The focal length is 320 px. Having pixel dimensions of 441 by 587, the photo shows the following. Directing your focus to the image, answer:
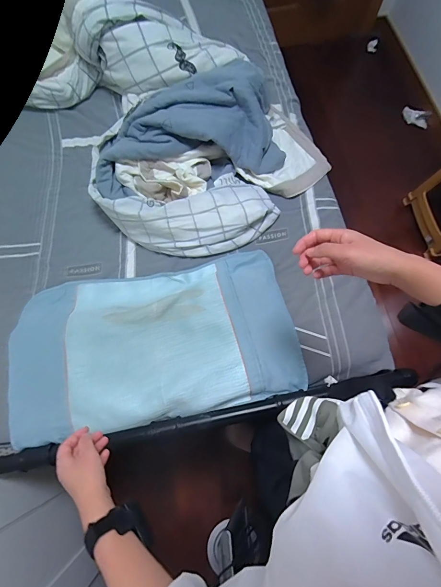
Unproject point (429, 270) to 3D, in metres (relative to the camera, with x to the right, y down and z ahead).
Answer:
(0.272, -0.030, 0.413)

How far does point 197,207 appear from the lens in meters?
0.89

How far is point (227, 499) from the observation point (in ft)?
4.56

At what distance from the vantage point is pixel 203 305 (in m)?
0.83

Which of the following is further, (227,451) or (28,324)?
(227,451)

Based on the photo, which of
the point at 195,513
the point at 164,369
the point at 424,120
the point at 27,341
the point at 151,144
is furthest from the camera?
the point at 424,120

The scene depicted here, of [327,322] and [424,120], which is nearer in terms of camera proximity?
[327,322]

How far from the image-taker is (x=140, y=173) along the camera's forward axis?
92.8 cm

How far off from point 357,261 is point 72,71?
116.6cm

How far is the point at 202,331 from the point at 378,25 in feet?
8.03

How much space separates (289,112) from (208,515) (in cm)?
164.3

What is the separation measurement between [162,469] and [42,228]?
3.636 ft

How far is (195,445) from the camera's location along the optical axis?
143.5cm

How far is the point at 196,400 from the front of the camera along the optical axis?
2.418 feet

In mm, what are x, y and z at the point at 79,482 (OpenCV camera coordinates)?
(-198, 267, 448)

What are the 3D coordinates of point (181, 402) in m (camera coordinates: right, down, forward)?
(-0.089, 0.253, 0.734)

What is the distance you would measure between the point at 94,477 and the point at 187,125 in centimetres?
85.1

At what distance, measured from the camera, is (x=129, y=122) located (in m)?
0.94

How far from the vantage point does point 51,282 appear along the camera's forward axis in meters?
0.92

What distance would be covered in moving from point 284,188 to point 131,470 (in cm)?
129.8

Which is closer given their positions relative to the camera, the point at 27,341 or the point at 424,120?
the point at 27,341

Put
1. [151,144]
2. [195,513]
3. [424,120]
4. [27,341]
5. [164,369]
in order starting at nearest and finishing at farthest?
[164,369] < [27,341] < [151,144] < [195,513] < [424,120]

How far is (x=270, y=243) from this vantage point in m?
0.94
